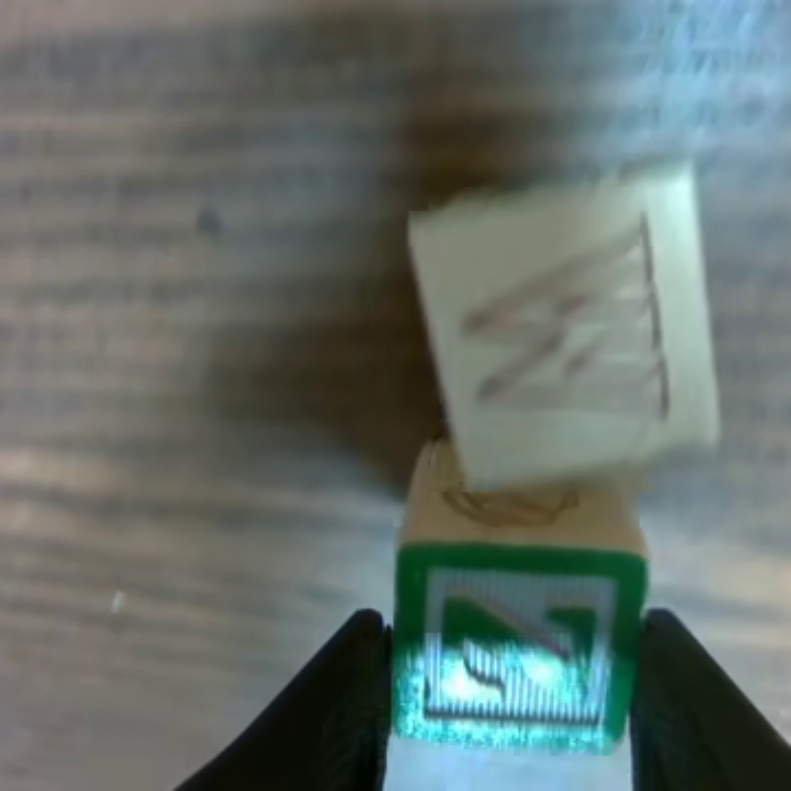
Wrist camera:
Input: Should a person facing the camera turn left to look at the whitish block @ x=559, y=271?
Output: yes
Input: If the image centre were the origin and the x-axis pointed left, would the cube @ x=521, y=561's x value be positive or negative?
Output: negative
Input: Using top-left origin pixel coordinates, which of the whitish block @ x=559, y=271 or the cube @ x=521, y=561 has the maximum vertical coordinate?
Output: the cube
